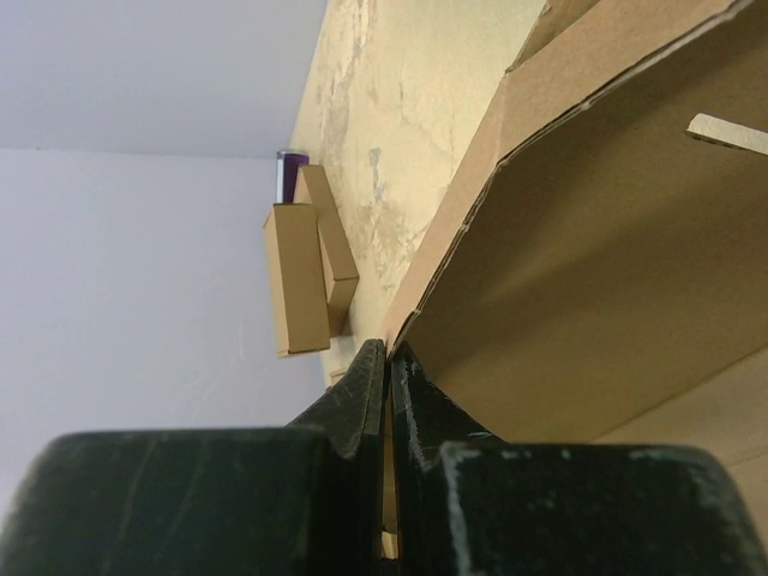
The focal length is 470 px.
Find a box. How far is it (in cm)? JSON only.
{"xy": [292, 245], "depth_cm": 56.4}
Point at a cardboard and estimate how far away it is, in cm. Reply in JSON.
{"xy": [585, 281], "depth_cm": 14.1}
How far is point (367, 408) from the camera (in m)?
0.09
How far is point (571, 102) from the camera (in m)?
0.08
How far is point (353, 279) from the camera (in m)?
0.55
